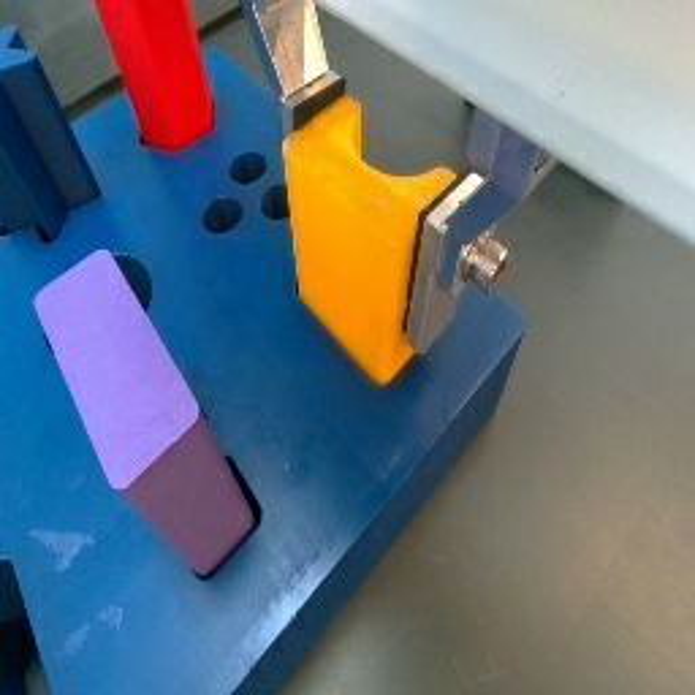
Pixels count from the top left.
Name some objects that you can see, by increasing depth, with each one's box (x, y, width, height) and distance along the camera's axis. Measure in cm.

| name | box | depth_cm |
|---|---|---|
| purple block | [35, 250, 220, 326] | 9.2 |
| blue board with holes | [0, 52, 524, 643] | 14.0 |
| red block | [95, 0, 119, 152] | 18.8 |

